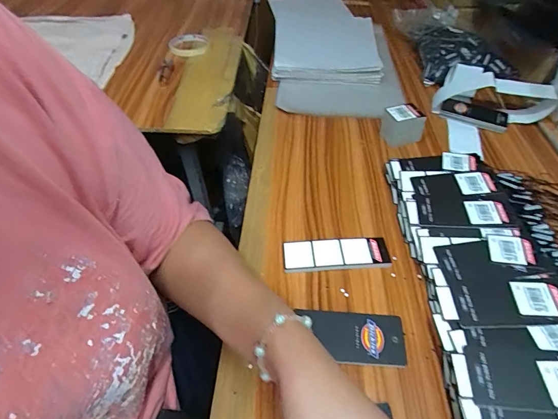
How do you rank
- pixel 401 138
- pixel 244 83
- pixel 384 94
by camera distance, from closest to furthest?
1. pixel 401 138
2. pixel 384 94
3. pixel 244 83

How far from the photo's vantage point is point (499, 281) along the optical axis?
336 millimetres

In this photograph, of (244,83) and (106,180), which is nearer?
(106,180)

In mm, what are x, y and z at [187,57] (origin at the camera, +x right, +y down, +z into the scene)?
(-194, -325, 760)

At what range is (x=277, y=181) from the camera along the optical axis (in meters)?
0.496

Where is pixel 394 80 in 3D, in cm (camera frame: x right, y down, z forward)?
(22.4, -24.8, 65.8)

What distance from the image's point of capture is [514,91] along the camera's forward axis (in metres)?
0.560

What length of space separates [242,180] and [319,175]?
283 mm

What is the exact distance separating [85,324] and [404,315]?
0.279 m

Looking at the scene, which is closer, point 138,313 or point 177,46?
point 138,313

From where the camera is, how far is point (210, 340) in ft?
1.382

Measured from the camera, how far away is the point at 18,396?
182 mm

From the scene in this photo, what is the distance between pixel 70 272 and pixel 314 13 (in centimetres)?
95.0

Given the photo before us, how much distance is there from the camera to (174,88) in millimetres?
649

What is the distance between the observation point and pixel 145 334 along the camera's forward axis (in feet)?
0.849

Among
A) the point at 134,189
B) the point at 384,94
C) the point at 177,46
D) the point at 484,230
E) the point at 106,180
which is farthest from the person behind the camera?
the point at 177,46

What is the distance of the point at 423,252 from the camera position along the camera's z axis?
0.378m

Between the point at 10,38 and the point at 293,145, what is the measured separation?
40.3cm

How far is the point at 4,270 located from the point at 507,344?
36.7cm

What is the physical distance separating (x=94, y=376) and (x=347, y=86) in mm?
616

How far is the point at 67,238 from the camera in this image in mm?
207

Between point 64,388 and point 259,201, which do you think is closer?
point 64,388

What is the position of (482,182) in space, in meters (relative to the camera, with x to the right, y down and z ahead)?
(0.257, -0.035, 0.424)
